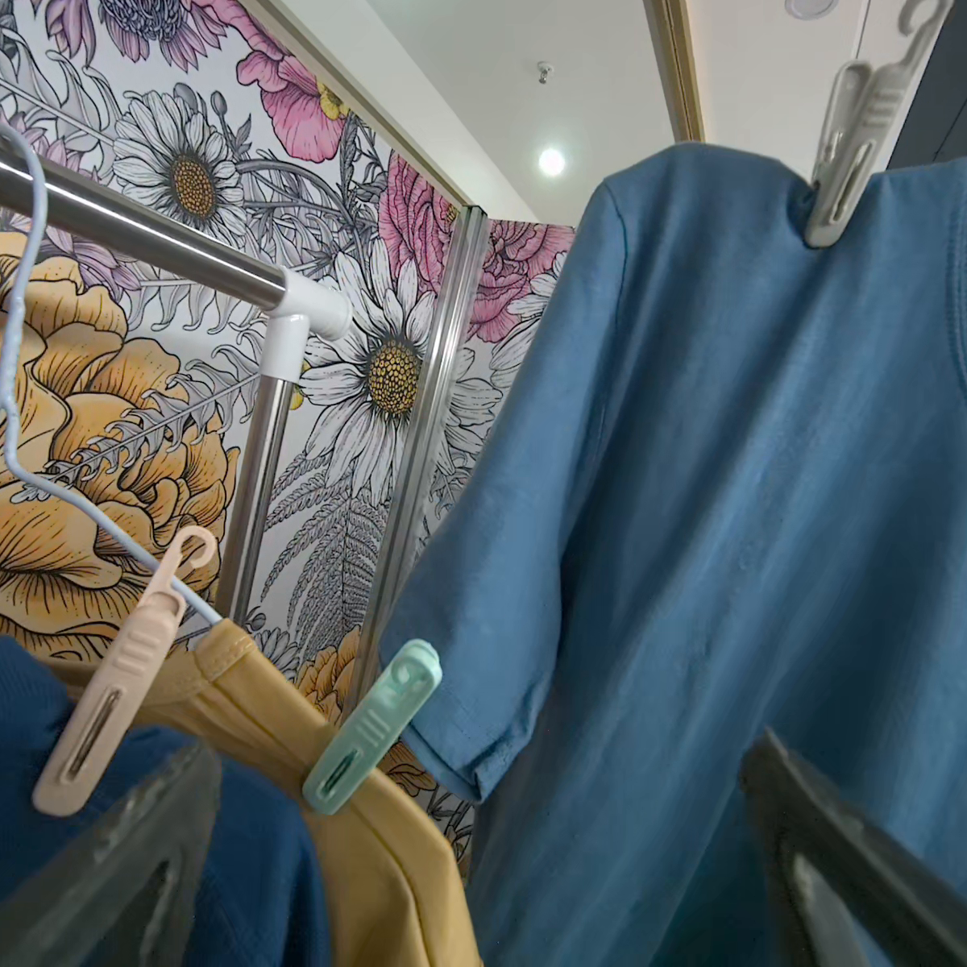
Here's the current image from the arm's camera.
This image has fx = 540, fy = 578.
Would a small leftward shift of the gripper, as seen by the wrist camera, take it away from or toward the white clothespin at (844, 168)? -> away from
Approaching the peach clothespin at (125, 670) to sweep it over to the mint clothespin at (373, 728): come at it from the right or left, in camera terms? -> left
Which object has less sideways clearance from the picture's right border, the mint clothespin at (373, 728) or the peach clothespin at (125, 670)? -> the mint clothespin
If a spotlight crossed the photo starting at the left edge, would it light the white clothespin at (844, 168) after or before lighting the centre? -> after
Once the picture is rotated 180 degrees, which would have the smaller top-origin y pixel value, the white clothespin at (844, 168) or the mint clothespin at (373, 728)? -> the mint clothespin
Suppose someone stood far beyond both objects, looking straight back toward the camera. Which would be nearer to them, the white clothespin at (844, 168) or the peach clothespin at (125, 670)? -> the white clothespin
